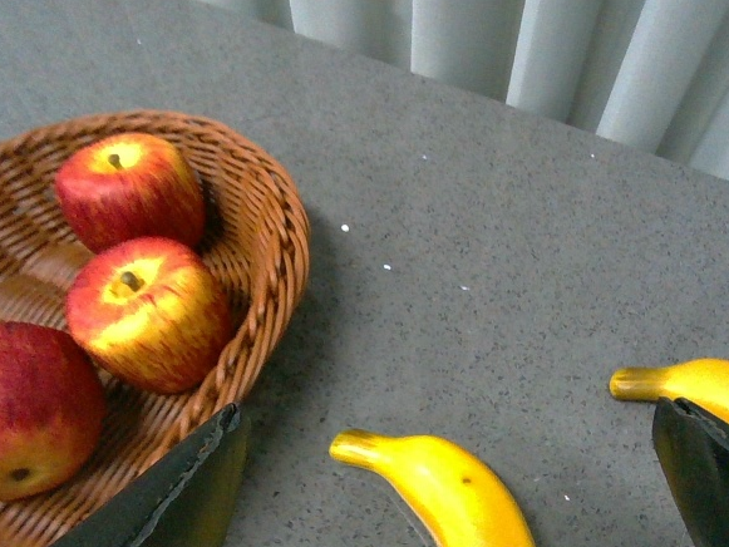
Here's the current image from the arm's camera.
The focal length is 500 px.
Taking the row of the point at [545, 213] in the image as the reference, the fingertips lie below it.
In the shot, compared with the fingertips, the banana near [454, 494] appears lower.
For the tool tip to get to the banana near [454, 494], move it 16 millimeters to the right, 105 millimeters down and 64 millimeters forward.
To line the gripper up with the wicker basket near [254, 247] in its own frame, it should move 92 millimeters to the left and 50 millimeters down.
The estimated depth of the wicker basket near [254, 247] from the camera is 293 millimeters.
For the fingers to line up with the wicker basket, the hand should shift 92 millimeters to the left.
